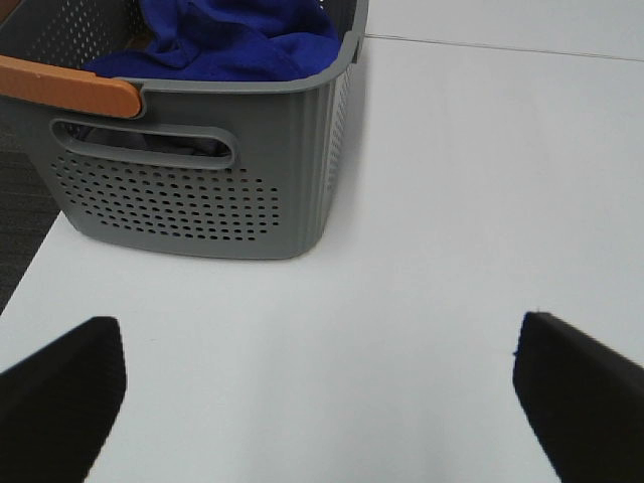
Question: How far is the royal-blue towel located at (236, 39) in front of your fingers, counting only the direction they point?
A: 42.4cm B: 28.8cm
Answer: A

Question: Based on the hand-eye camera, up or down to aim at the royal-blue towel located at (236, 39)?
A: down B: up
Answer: B

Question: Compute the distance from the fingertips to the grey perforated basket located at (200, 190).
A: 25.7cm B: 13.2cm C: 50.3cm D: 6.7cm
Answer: A

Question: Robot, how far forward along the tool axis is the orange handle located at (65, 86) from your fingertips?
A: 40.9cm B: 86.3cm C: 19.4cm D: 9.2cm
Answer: C

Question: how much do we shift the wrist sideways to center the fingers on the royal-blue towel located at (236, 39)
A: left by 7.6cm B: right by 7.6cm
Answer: A

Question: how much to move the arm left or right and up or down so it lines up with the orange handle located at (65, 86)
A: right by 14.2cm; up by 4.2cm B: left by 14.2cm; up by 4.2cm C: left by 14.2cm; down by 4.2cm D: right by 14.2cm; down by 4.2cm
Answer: B

